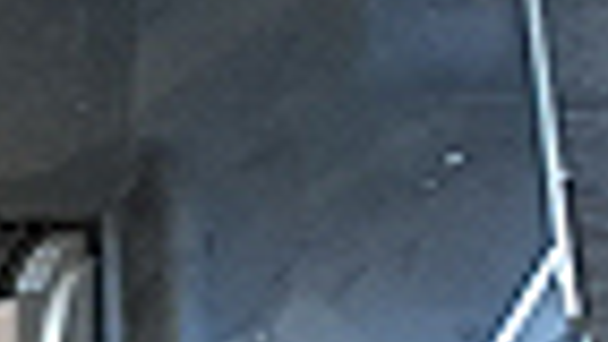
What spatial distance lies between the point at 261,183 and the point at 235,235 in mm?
33

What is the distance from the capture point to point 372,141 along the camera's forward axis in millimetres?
438

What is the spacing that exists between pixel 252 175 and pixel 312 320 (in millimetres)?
86

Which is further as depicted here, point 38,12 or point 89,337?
point 38,12

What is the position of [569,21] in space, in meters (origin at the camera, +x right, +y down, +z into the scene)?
(0.224, -0.132, 0.707)

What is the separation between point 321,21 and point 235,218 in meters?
0.13

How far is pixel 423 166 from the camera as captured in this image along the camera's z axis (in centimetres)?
43.3

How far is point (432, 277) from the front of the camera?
0.42 meters

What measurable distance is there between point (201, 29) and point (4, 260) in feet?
0.61

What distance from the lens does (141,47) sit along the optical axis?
468 millimetres

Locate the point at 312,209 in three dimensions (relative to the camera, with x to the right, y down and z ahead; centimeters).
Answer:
(0.3, 2.1, 43.8)

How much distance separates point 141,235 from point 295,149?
0.344 ft

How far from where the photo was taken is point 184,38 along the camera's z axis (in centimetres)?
46.4

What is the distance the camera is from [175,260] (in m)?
0.44

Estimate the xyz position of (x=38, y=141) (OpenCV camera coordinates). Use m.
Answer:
(-0.183, -0.019, 0.497)

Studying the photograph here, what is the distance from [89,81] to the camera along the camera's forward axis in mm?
502

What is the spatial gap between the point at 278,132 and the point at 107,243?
0.12m

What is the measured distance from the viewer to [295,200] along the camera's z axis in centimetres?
43.9

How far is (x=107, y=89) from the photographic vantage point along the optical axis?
497 millimetres
